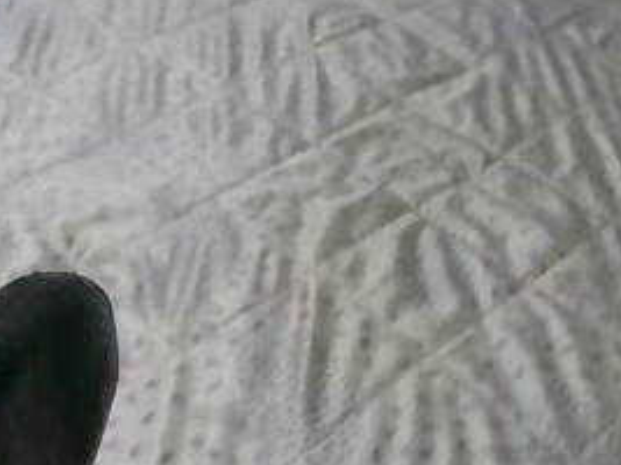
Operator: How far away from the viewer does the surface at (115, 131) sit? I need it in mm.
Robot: I'd estimate 657 millimetres.
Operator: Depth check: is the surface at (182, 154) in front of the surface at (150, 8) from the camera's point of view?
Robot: Yes.
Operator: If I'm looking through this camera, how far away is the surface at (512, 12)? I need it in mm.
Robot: Looks like 828 millimetres.
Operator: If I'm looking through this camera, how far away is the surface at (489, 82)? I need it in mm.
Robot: The surface at (489, 82) sits about 741 millimetres away.
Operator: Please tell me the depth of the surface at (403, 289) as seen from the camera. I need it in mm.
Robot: That's 561 millimetres.
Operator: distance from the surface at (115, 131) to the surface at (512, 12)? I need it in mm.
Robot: 376 millimetres
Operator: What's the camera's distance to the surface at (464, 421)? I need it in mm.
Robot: Its depth is about 488 millimetres.
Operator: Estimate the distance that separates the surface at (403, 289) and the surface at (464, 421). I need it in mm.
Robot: Straight line: 101 millimetres.
